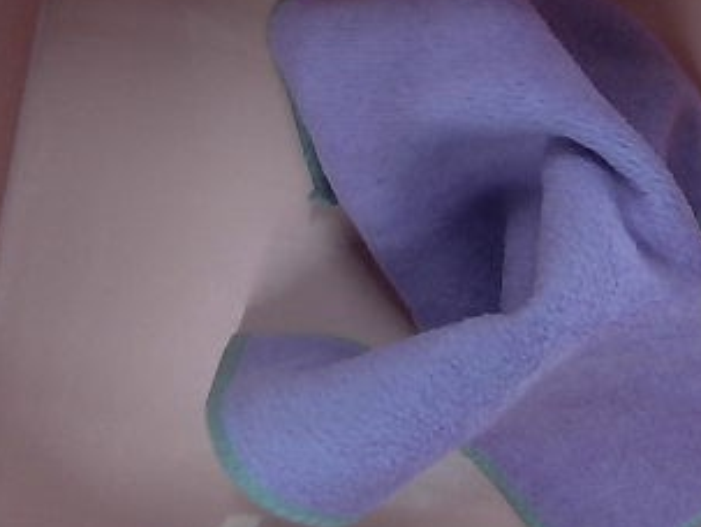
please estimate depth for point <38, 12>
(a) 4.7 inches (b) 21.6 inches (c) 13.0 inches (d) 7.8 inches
c
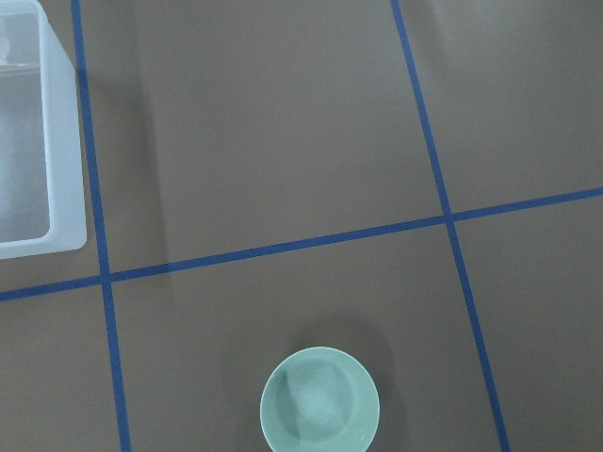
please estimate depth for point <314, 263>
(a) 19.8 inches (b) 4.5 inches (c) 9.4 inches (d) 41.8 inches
a
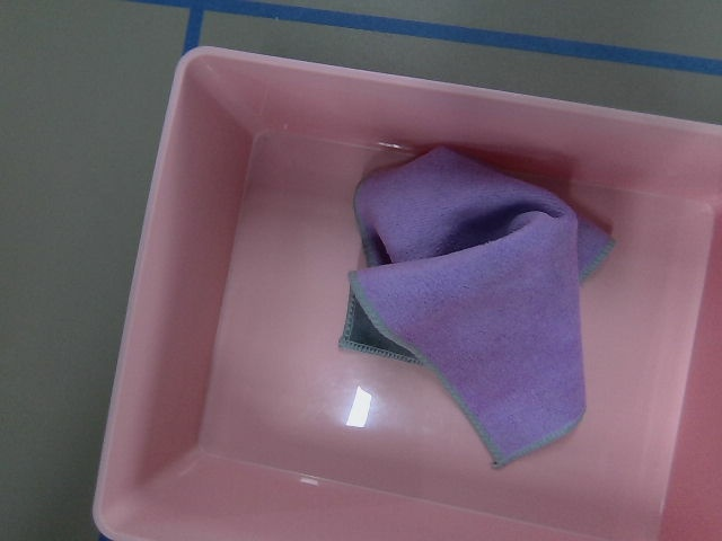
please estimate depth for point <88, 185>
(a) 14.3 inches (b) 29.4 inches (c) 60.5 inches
a
